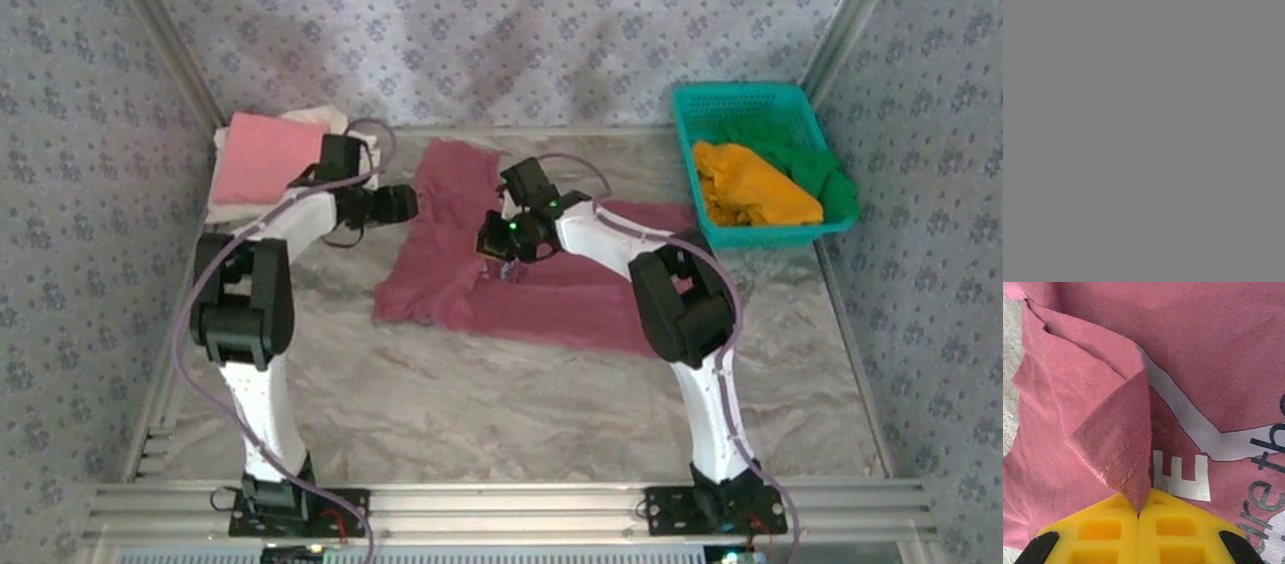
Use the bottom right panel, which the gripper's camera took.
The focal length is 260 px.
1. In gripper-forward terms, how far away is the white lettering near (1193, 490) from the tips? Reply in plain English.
Measured along the approach axis, the fingertips are short of the white lettering near (1193, 490) by 0.028 metres.
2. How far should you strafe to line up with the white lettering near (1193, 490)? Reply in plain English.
The side-to-side move that centers the gripper on the white lettering near (1193, 490) is 0.028 metres right.
